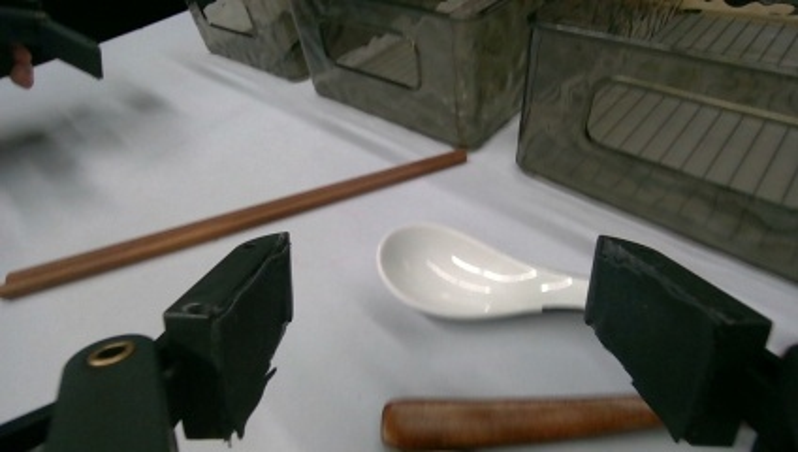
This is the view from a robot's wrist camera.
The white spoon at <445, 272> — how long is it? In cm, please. 6.7 centimeters
